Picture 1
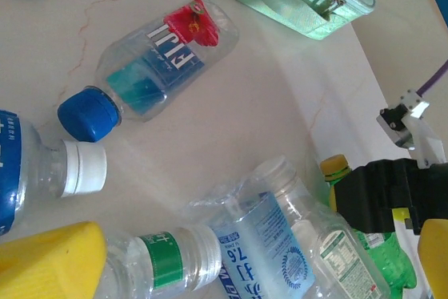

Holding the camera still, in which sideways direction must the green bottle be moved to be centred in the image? left
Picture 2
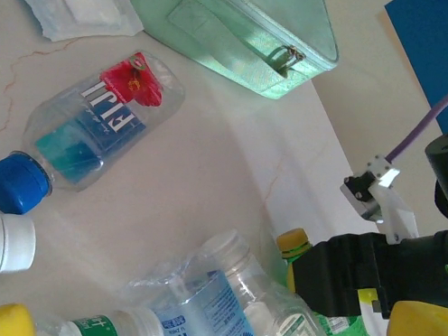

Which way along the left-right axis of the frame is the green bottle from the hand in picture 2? right
